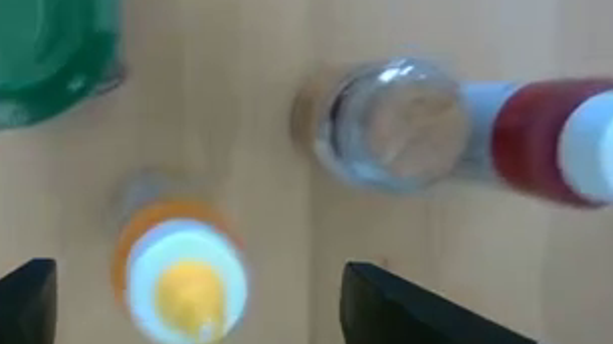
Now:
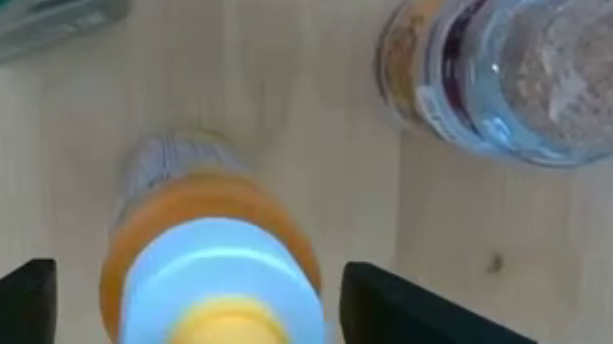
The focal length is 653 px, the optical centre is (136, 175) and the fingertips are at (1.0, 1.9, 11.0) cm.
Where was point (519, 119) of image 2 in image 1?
[373, 163]
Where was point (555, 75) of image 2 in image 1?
[390, 135]
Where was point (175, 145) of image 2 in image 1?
[151, 181]
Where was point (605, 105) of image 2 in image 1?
[420, 154]
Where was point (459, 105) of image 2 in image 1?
[339, 153]
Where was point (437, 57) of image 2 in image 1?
[325, 121]
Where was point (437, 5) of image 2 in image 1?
[326, 85]
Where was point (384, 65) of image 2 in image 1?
[295, 124]
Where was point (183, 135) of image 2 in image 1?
[156, 174]
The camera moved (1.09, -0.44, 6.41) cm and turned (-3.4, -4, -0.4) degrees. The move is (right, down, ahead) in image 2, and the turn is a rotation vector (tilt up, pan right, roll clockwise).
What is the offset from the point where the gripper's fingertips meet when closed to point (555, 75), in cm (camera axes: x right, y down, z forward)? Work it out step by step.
In image 1: (390, 135)
Lens distortion: small
With the camera's turn undone = (390, 135) rotated by (3.4, 4, 0.4) degrees = (446, 96)
Disparity in x = 446 - 555 = -109 px
Pixels from centre = 446 - 136 = 310 px
Depth = (focal length × move right - pixels from centre × move ahead) / disparity = (653 × 1.09 - 310 × 6.41) / (-109) = (711.77 - 1987.1) / (-109) = -1275.33 / (-109) = 11.7 cm
Right of the camera = (x - centre x) × depth / focal length = (555 - 136) × 11.7 / 653 = 7.5 cm
Down from the camera = (y - centre y) × depth / focal length = (75 - 175) × 11.7 / 653 = -1.8 cm
Offset = (right, down, depth) - fingertips = (7.5, -1.8, 11.7) - (1.0, 1.9, 11.0) = (6.5, -3.7, 0.7) cm
Is that point where the fingertips would close? no
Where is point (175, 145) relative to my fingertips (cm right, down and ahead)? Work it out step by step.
In image 1: (151, 181)
Lens distortion: small
With the camera's turn undone = (151, 181) rotated by (3.4, 4, 0.4) degrees = (197, 142)
Disparity in x = 197 - 175 = 22 px
Pixels from centre = 197 - 136 = 61 px
Depth = (focal length × move right - pixels from centre × move ahead) / disparity = (653 × 1.09 - 61 × 6.41) / 22 = (711.77 - 391.01) / 22 = 320.76 / 22 = 14.6 cm
Right of the camera = (x - centre x) × depth / focal length = (175 - 136) × 14.6 / 653 = 0.9 cm
Down from the camera = (y - centre y) × depth / focal length = (145 - 175) × 14.6 / 653 = -0.7 cm
Offset = (right, down, depth) - fingertips = (0.9, -0.7, 14.6) - (1.0, 1.9, 11.0) = (-0.1, -2.6, 3.6) cm
Is that point where the fingertips would close? no
